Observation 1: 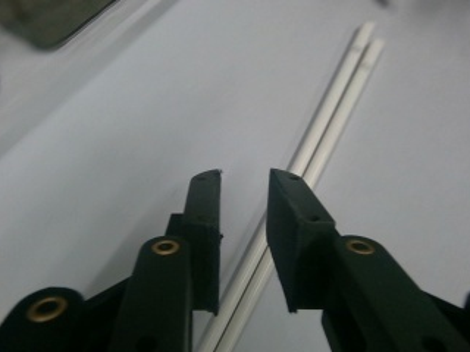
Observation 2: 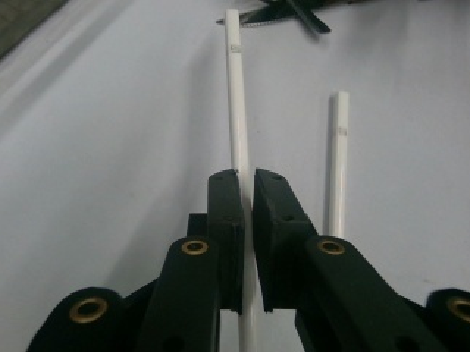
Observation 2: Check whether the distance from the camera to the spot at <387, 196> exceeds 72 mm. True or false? True.
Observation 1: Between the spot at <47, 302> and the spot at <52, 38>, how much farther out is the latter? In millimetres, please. 109 mm.
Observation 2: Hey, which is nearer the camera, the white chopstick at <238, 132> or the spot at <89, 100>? The white chopstick at <238, 132> is closer.
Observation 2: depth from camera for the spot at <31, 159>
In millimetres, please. It's 139 mm away.
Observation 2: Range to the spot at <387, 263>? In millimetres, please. 152 mm or so.
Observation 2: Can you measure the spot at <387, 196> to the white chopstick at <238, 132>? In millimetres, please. Looks like 102 mm.
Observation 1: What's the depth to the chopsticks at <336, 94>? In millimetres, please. It's roughly 186 mm from the lens.
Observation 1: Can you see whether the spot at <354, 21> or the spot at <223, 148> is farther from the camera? It would be the spot at <354, 21>.
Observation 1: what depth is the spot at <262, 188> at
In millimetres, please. About 152 mm.
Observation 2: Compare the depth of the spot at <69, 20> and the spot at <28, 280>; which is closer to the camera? The spot at <28, 280> is nearer the lens.
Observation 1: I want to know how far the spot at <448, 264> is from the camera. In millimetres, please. I'd say 148 mm.
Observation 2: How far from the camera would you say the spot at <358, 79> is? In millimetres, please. 205 mm.
